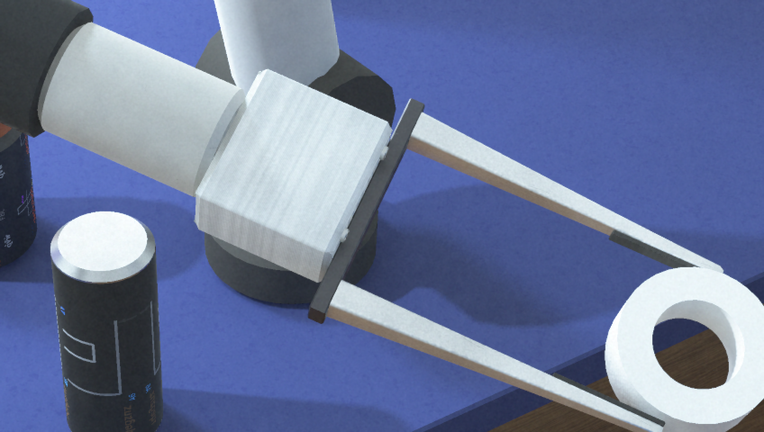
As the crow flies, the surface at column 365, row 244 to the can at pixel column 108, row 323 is 20.8 cm.
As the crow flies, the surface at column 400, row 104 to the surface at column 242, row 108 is 62.2 cm.
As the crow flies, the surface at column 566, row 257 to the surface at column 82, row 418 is 32.4 cm.
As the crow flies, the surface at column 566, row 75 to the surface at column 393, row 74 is 12.0 cm.
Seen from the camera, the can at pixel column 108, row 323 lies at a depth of 95.2 cm.
